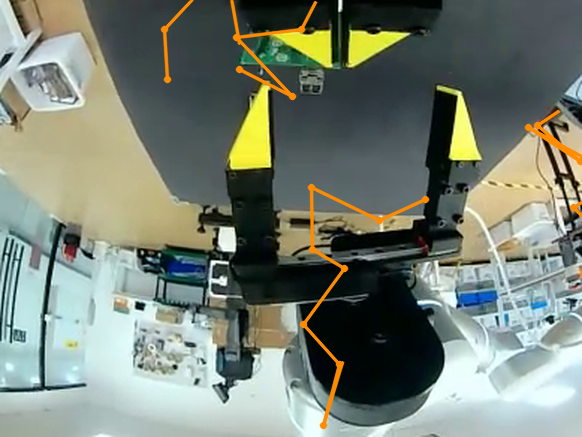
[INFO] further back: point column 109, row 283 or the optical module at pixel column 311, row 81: Point column 109, row 283
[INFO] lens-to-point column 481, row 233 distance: 300.6 cm
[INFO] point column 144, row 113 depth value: 43.5 cm
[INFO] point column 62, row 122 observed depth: 156.1 cm
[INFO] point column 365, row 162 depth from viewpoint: 54.7 cm
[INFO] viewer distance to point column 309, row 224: 280.9 cm
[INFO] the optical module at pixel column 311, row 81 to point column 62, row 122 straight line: 208.6 cm
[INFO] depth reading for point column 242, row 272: 16.0 cm
